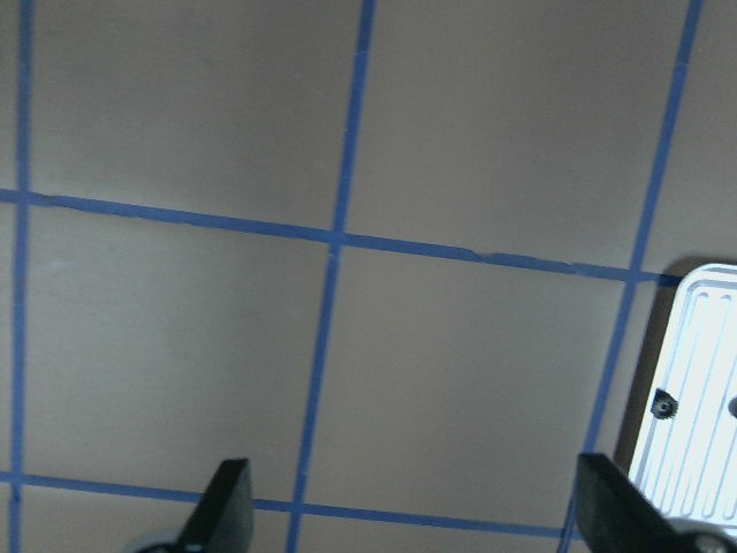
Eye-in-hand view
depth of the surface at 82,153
39.8 centimeters

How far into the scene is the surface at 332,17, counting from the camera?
38.2 centimeters

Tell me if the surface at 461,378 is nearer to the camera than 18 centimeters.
No

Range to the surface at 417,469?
46.2 centimeters

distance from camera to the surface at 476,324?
43.5 centimeters

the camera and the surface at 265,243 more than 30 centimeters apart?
Yes

